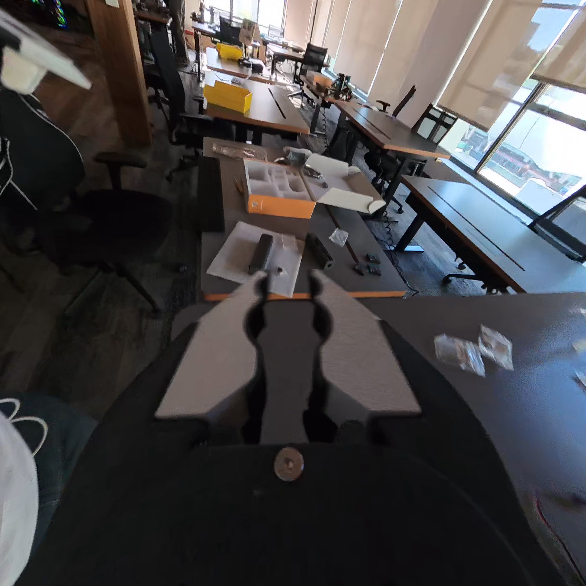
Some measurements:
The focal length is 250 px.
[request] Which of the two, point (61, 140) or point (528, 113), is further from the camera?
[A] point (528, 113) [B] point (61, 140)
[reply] A
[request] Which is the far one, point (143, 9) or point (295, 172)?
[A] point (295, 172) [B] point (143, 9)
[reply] B
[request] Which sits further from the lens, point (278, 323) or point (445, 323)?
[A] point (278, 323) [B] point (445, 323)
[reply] B
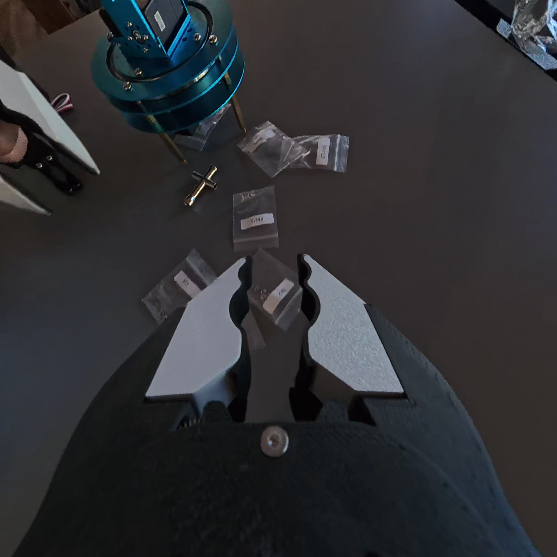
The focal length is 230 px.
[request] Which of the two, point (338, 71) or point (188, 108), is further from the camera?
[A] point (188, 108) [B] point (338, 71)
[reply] B
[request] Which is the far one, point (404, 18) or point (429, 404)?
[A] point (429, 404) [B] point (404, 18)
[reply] B
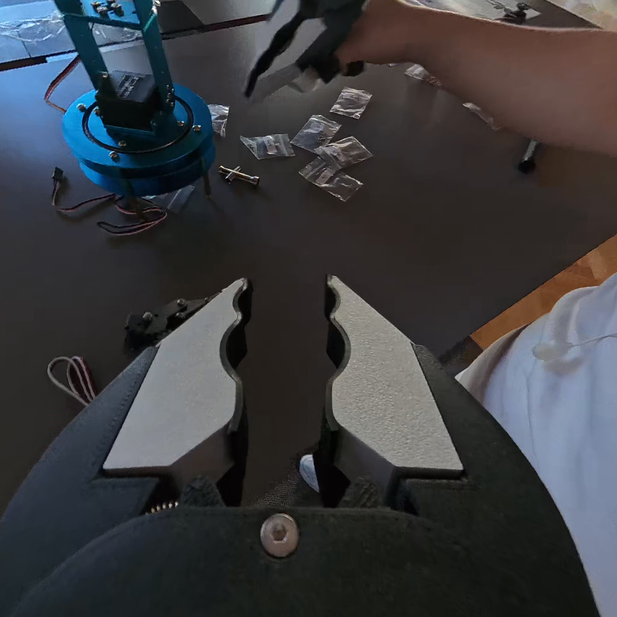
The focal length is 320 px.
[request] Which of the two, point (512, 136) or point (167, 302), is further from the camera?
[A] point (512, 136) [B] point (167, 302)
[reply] A
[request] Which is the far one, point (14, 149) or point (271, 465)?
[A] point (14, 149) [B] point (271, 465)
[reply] A
